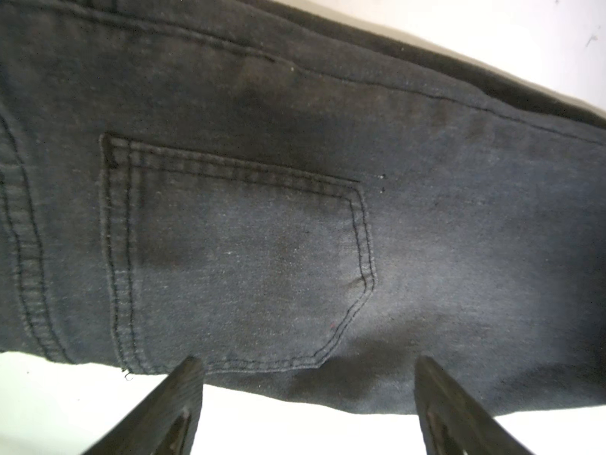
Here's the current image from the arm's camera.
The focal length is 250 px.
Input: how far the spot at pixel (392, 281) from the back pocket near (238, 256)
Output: 8.9 centimetres
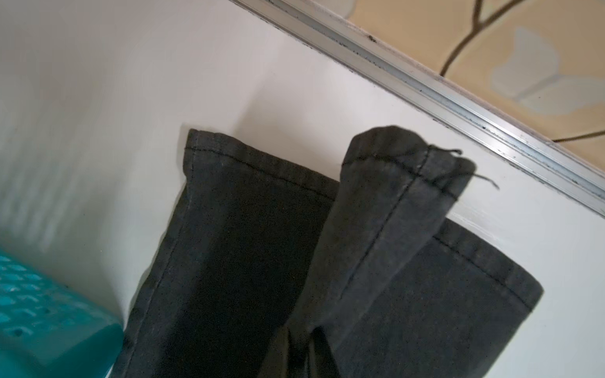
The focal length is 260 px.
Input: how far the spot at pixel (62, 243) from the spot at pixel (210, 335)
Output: 11.6 centimetres
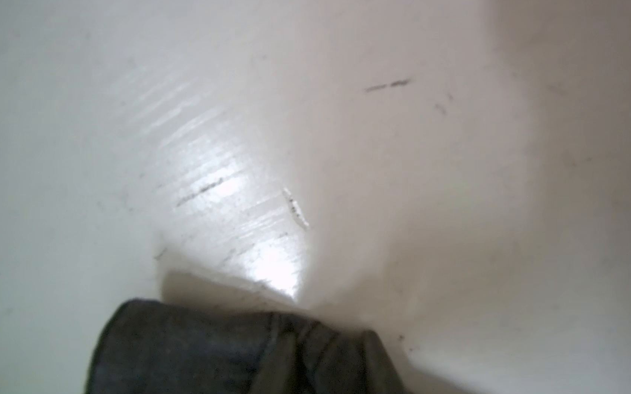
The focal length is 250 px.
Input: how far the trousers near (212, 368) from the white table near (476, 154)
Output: 11.0 centimetres
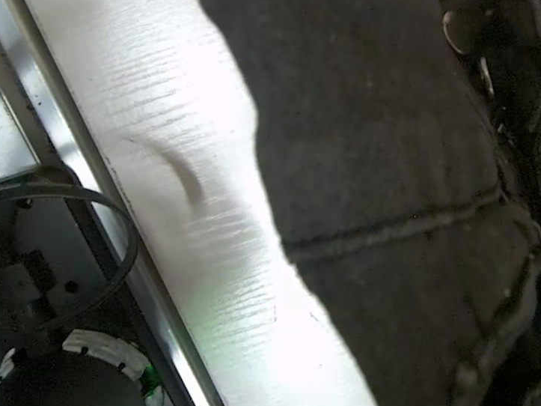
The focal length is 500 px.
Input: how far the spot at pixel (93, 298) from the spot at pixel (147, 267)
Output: 2.3 centimetres
